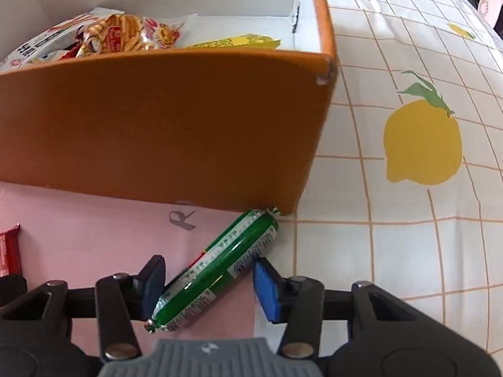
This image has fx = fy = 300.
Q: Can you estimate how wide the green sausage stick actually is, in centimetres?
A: 1.9 centimeters.
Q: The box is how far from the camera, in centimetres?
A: 11.1 centimeters.
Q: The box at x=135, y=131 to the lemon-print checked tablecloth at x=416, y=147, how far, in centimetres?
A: 18.1 centimeters.
